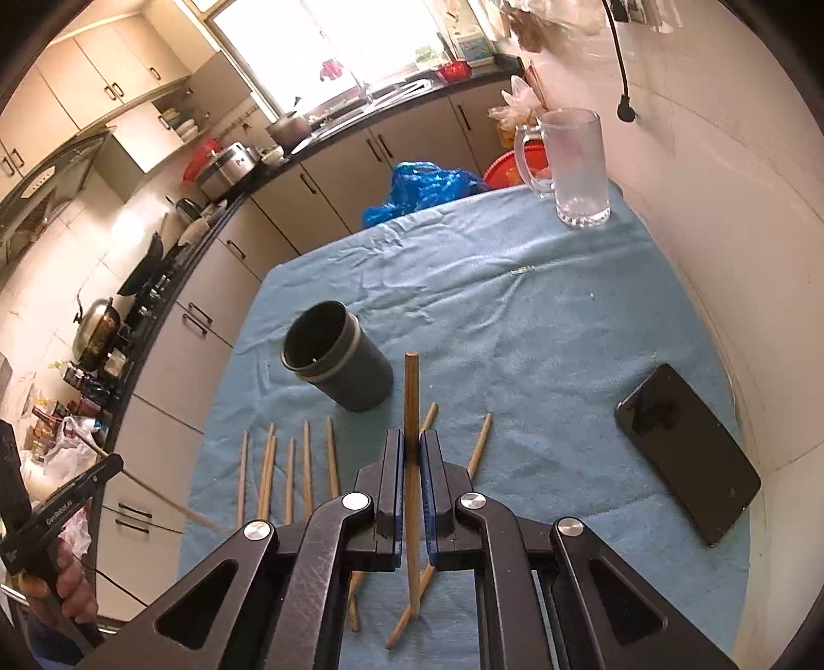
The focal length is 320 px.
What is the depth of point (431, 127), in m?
1.072
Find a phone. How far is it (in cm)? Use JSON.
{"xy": [662, 417], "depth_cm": 19.8}
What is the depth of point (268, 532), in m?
0.063
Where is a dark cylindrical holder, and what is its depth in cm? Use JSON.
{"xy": [324, 359], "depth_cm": 27.0}
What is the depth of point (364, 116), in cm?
107.0
